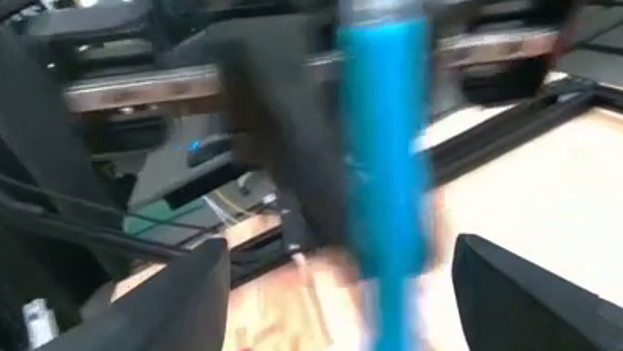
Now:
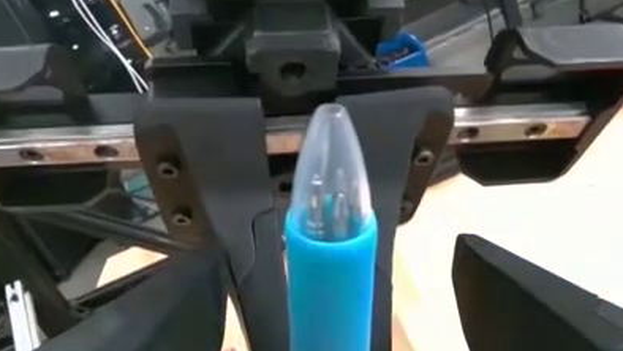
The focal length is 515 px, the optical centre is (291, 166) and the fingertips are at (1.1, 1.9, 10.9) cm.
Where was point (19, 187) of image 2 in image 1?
[104, 140]
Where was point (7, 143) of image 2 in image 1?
[99, 86]
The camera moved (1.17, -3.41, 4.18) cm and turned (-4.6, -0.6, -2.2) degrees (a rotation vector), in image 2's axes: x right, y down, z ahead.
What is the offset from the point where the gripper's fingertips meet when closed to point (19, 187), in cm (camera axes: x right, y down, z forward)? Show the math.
Same point in image 1: (104, 140)
Lens distortion: small
Corrected for the turn = (104, 140) rotated by (4.6, 0.6, 2.2) degrees = (111, 91)
Parallax in y = 91 − 187 = -96 px
Pixels from centre = 91 − 166 = -75 px
Depth = (focal length × move down − pixels from centre × move ahead) ÷ parallax = (515 × (-3.41) − (-75) × 4.18) ÷ (-96) = (-1756.15 − (-313.5)) ÷ (-96) = -1442.65 ÷ (-96) = 15.0 cm
Right of the camera = (x − centre x) × depth ÷ focal length = (19 − 291) × 15.0 ÷ 515 = -7.9 cm
Down from the camera = (y − centre y) × depth ÷ focal length = (187 − 166) × 15.0 ÷ 515 = 0.6 cm
From the fingertips = (right, down, depth) − fingertips = (-7.9, 0.6, 15.0) − (1.1, 1.9, 10.9) = (-9.0, -1.3, 4.1) cm
Is that point where the fingertips would close? no
